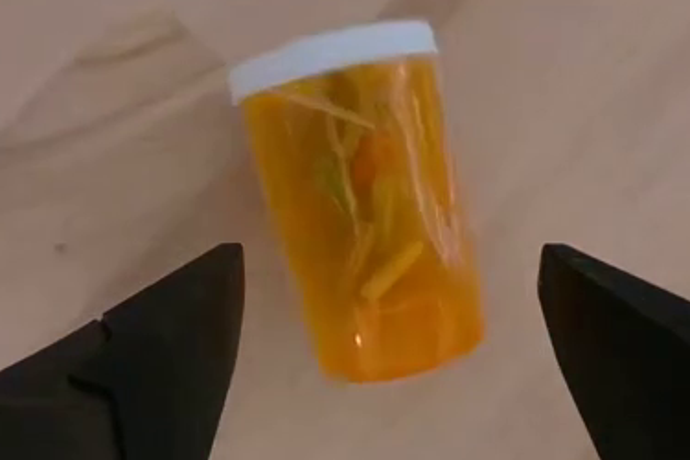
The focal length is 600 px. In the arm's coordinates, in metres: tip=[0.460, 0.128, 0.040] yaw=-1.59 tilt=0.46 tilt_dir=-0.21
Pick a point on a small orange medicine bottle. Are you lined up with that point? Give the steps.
Small orange medicine bottle: at (357, 219)
Where the gripper would land: (394, 264)
Gap right in the picture ≈ -0.008 m
Gap up in the picture ≈ 0.009 m
Picture right, in the arm's axes = (cos(yaw), sin(yaw)) = (cos(-1.59), sin(-1.59)) = (-0.019, -1.000)
Picture up, in the arm's axes = (-sin(yaw), cos(yaw)) = (1.000, -0.019)
Move = gap right × picture right + gap up × picture up = -0.008 × (-0.019, -1.000) + 0.009 × (1.000, -0.019) = (0.009, 0.008) m
Goal = tip + move = (0.460, 0.128) + (0.009, 0.008) = (0.469, 0.136) m
Distance to move = √(0.009² + 0.008²) = 0.012 m
Lined up (within 0.02 m)? 0.012 < 0.02, so yes
